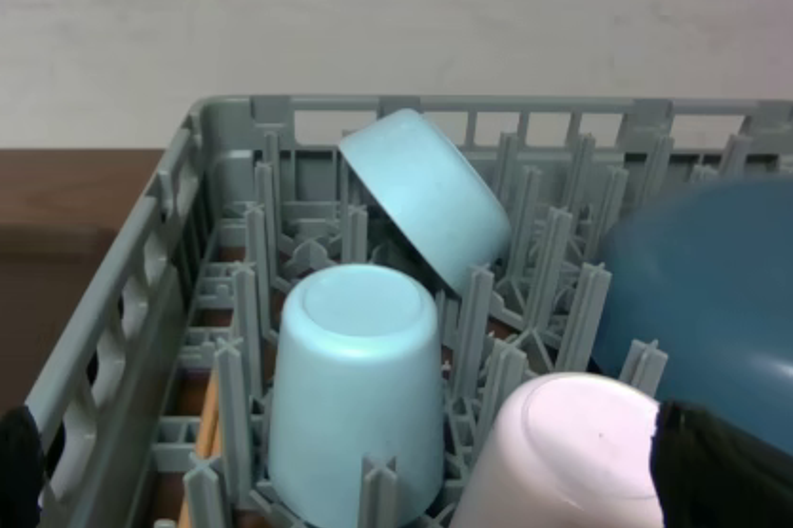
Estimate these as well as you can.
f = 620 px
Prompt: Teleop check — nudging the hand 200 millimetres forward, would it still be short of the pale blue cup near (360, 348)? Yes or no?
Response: no

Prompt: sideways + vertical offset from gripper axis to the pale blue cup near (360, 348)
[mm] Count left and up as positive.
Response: [-8, -49]

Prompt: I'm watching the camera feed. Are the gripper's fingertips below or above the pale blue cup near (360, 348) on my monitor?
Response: below

